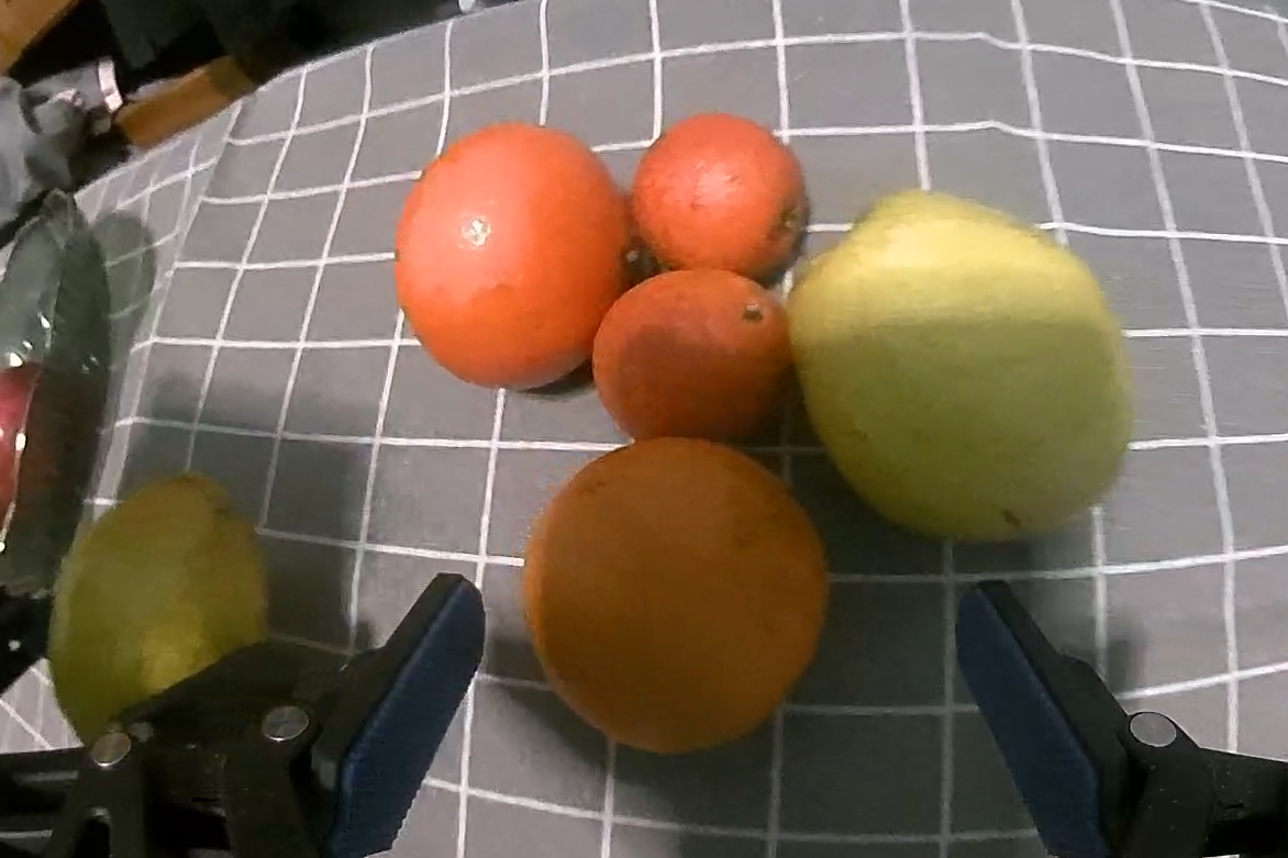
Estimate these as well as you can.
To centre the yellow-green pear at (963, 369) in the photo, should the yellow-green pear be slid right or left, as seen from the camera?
left
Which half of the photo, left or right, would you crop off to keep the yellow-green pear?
left
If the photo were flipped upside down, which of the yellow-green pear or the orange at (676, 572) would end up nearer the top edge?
the orange
